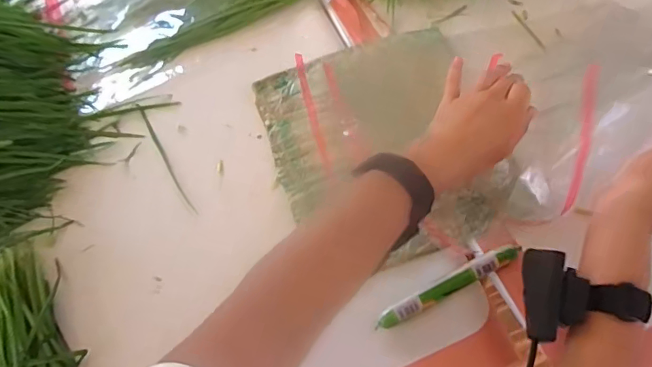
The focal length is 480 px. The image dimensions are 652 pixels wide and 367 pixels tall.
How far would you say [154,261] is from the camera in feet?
1.625

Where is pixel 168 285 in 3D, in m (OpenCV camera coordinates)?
(-0.153, 0.099, 0.481)

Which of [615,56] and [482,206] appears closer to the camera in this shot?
[482,206]

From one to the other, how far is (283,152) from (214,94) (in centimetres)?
12.9

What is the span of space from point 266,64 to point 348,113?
131mm

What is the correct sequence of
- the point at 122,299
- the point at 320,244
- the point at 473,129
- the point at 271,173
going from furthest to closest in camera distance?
the point at 271,173
the point at 122,299
the point at 473,129
the point at 320,244

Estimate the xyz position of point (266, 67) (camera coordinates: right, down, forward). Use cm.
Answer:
(-7.3, -14.4, 60.4)

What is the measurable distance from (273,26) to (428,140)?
1.065 ft

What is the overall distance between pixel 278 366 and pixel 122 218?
1.058 feet

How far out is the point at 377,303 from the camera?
0.437m

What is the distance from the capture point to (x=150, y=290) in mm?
478

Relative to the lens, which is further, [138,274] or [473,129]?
[138,274]

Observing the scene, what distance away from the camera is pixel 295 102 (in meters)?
0.571

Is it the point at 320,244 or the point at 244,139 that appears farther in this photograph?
the point at 244,139

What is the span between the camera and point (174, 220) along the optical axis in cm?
51.7

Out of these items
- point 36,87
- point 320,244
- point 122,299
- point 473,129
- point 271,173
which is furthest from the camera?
point 36,87

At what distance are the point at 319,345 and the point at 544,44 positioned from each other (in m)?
0.450

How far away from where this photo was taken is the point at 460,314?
433mm

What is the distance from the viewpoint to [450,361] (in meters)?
0.423

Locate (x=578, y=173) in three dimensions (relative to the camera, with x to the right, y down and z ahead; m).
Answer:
(0.206, -0.008, 0.383)

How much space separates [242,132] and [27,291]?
259 mm

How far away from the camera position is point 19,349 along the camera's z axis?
1.406 feet

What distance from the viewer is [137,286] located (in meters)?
0.481
